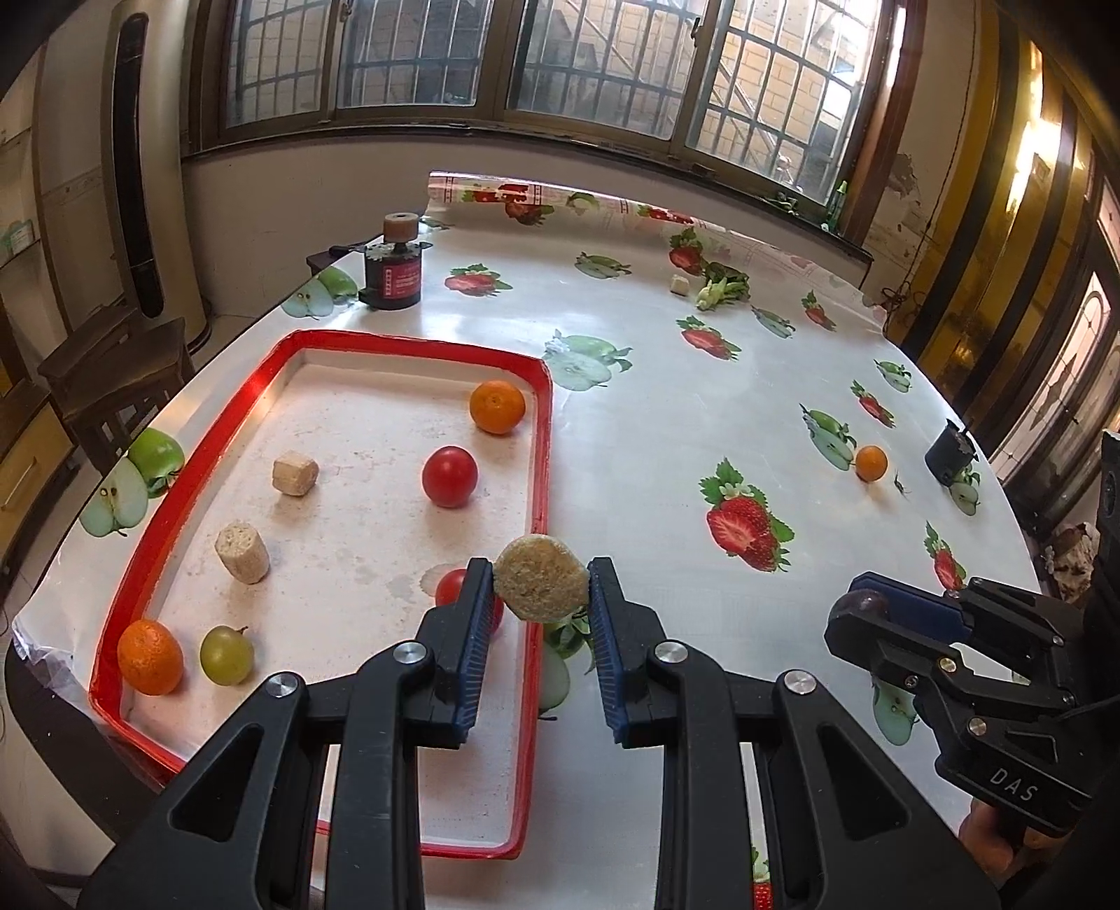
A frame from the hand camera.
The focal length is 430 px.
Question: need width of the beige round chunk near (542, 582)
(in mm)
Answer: My estimate is 23 mm.

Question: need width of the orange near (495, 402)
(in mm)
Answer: My estimate is 35 mm.

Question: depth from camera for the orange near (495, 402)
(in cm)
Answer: Its depth is about 27.0 cm.

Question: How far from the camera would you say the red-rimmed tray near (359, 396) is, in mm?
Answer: Depth: 291 mm.

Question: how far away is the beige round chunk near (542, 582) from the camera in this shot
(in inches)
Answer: 4.4 in, roughly.

